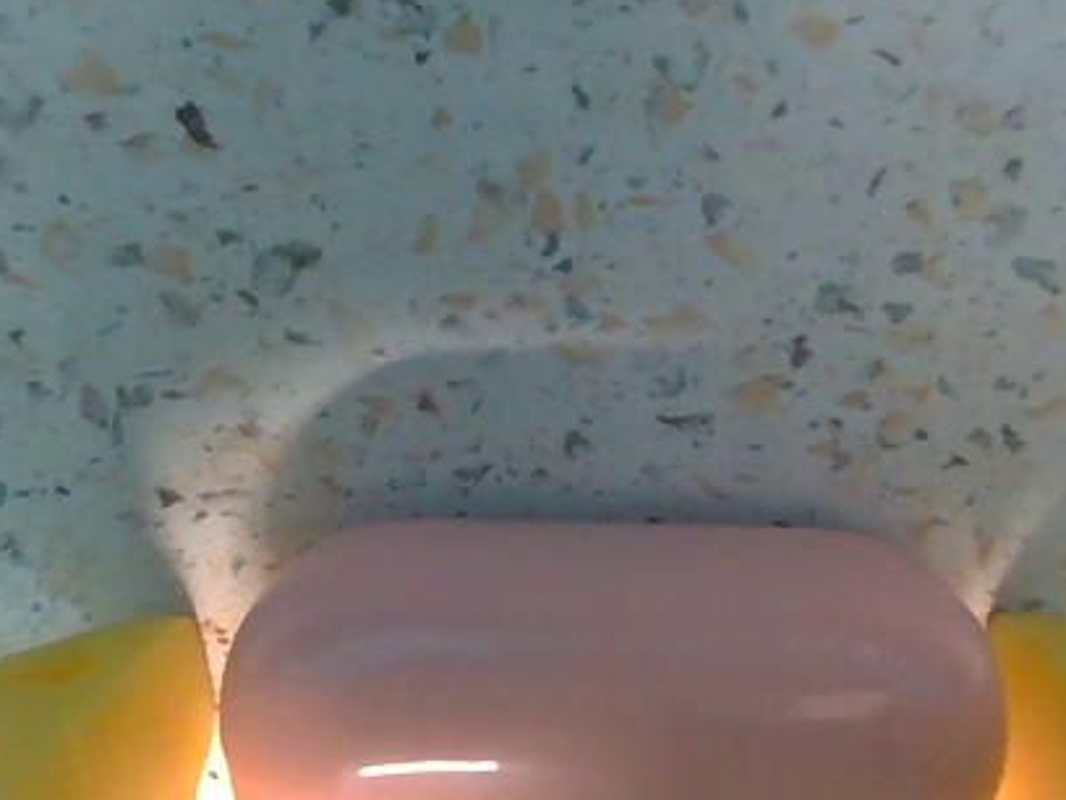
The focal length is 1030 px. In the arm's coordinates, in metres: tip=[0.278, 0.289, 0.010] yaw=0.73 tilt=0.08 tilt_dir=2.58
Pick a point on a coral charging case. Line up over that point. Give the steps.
Coral charging case: pixel (612, 709)
Spot straight below the gripper: (591, 667)
Error right in the image: about 0.002 m
Error up in the image: about 0.010 m (measured parallel to the ground, though from here the point appears below the landing spot)
Image right, in the arm's axes = (cos(yaw), sin(yaw)) = (cos(0.73), sin(0.73)) = (0.745, 0.667)
Image up, in the arm's axes = (-sin(yaw), cos(yaw)) = (-0.667, 0.745)
Move = error right * image right + error up * image up = 0.002 * (0.745, 0.667) + 0.010 * (-0.667, 0.745) = (-0.005, 0.009) m
New position = tip + move = (0.278, 0.289) + (-0.005, 0.009) = (0.273, 0.298) m
Length of the move = sqrt((-0.005)^2 + 0.009^2) = 0.010 m
Lined up before the move (within 0.02 m)? 0.010 < 0.02, so yes
